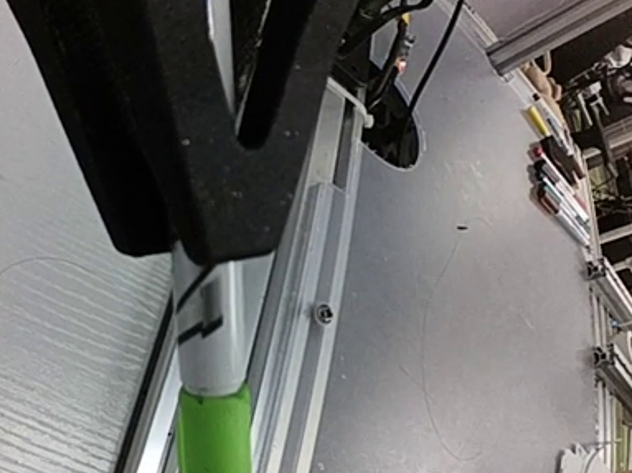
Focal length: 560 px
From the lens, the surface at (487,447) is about 38.0 cm away.
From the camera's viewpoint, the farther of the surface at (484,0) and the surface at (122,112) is the surface at (484,0).
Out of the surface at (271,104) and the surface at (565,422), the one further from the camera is the surface at (565,422).
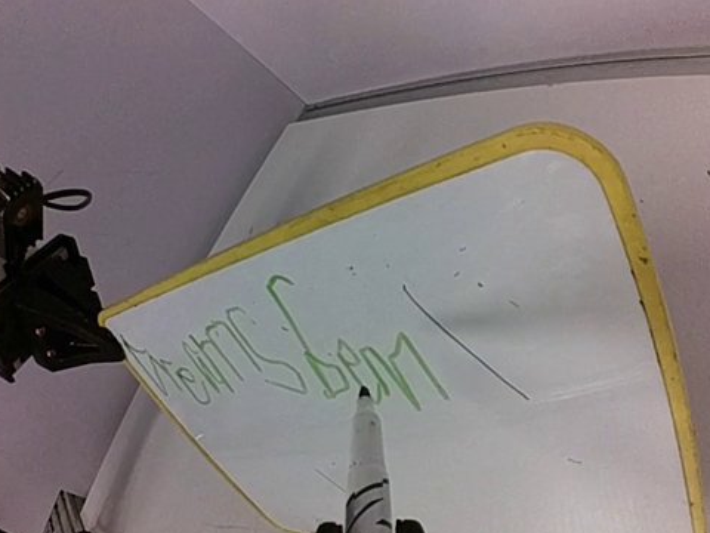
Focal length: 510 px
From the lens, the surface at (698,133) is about 29.9 cm away.
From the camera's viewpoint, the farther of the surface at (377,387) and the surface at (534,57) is the surface at (534,57).
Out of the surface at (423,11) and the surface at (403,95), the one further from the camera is the surface at (403,95).
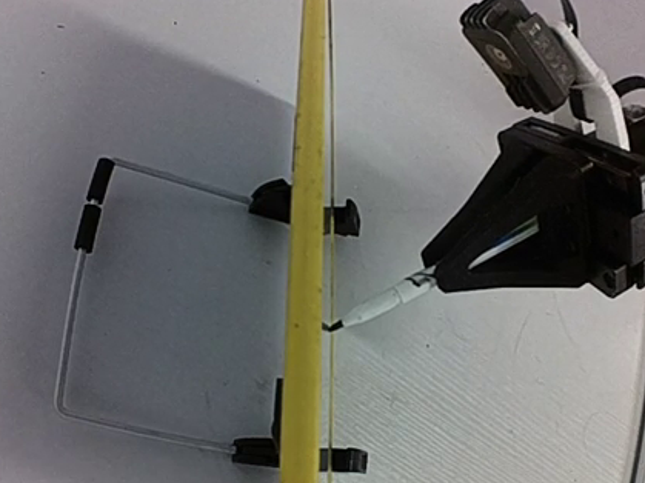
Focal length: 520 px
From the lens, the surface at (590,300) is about 44.4 cm away.
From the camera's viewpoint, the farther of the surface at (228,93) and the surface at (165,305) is the surface at (228,93).
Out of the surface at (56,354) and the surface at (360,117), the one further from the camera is the surface at (360,117).
